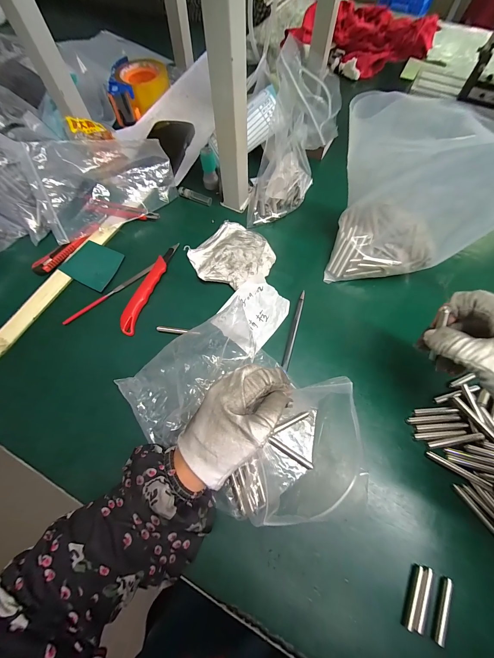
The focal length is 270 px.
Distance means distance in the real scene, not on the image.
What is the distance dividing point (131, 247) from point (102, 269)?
0.056m

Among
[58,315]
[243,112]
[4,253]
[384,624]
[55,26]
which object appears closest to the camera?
[384,624]

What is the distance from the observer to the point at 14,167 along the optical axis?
42.0 centimetres

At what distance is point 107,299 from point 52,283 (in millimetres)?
94

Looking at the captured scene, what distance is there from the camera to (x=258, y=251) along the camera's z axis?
0.391 metres

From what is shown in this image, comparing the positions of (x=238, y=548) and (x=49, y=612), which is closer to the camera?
(x=49, y=612)

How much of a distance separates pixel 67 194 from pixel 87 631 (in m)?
0.497

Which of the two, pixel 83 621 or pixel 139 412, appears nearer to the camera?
pixel 83 621

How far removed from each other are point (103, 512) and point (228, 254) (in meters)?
0.322

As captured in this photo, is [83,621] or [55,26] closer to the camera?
[83,621]

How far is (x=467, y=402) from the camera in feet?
1.011

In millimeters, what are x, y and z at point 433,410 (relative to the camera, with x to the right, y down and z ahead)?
(212, 92, 306)

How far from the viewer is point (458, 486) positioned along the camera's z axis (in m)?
0.279

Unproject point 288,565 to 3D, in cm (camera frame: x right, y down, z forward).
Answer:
(4.0, 22.7, 25.8)

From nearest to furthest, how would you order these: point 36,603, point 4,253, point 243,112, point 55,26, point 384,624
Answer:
point 36,603, point 384,624, point 243,112, point 4,253, point 55,26

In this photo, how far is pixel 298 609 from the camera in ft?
0.798

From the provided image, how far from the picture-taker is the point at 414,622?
23.6 centimetres

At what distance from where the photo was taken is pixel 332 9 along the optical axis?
0.439 metres

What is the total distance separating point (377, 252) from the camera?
36.0cm

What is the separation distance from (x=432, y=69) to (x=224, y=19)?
580mm

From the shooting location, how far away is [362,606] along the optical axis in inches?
9.56

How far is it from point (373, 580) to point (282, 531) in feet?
0.297

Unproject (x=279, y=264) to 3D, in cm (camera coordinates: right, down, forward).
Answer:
(4.7, -9.5, 39.4)
